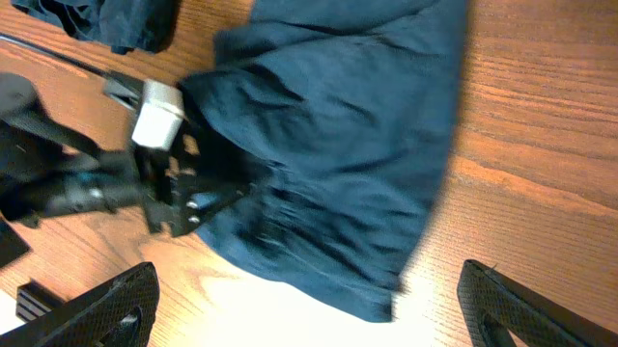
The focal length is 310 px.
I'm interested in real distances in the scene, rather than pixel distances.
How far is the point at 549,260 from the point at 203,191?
306mm

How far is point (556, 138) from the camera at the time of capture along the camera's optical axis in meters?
0.257

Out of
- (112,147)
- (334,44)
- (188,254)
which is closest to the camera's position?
(334,44)

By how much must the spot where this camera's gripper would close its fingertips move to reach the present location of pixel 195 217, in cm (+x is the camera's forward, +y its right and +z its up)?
(19.5, -10.2, -0.7)

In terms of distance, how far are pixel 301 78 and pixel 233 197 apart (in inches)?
5.48

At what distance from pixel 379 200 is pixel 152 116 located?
0.715 feet

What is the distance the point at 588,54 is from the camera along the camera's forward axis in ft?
0.799

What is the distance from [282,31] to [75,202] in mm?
256

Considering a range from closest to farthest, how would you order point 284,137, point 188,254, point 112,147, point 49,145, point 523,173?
point 49,145 → point 523,173 → point 284,137 → point 188,254 → point 112,147

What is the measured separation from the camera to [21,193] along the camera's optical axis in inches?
9.67

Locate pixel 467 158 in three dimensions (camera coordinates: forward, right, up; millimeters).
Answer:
(283, 147, 12)

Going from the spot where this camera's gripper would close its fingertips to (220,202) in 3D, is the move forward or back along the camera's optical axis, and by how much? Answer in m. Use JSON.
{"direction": "forward", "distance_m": 0.206}

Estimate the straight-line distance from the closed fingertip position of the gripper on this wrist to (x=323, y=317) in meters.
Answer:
0.291

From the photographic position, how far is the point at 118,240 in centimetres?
46.9

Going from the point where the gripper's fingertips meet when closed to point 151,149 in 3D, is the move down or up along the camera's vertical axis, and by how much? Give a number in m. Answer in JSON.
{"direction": "up", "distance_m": 0.054}

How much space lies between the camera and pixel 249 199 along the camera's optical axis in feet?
1.194

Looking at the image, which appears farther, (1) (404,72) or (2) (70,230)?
(2) (70,230)

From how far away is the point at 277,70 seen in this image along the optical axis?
0.333 meters

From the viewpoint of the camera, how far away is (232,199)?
30.5 cm

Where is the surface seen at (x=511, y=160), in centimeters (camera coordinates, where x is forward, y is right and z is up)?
(27.0, 17.8, 1.0)

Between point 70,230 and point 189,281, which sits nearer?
point 189,281

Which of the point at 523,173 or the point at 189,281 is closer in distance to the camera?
the point at 523,173

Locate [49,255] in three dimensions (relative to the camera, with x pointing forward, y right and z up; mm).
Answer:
(541, -447, -146)

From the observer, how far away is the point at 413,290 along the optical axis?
0.313 m

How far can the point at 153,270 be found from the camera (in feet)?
0.301

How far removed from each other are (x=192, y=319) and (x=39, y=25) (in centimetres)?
51.1

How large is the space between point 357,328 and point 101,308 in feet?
1.051
